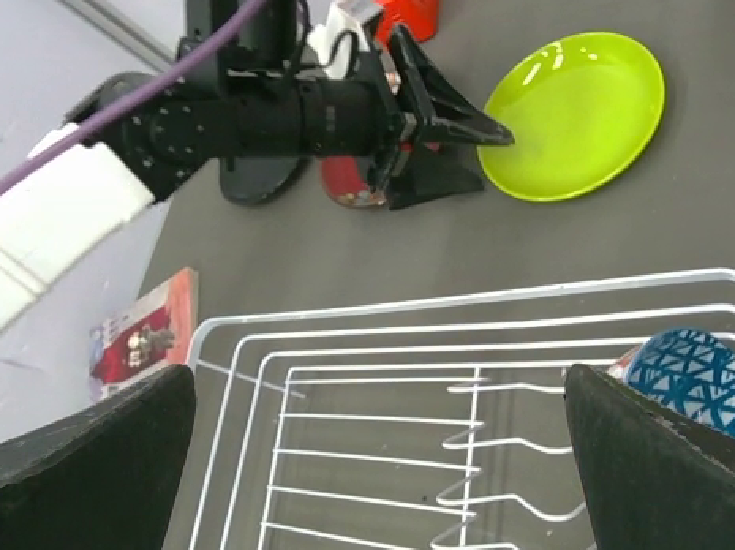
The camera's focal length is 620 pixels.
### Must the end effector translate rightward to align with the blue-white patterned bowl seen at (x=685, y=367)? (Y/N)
Y

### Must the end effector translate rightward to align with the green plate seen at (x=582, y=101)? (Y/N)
Y

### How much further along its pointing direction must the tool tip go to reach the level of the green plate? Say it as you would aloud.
Fourteen inches

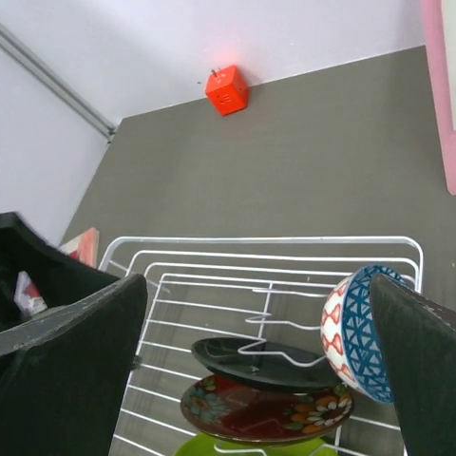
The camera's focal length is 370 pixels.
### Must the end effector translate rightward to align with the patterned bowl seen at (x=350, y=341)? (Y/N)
Y

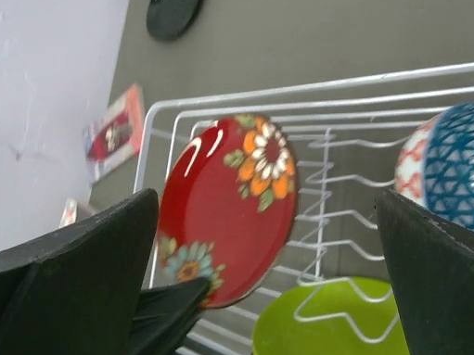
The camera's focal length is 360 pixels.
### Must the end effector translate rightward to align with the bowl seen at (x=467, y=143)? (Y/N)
Y

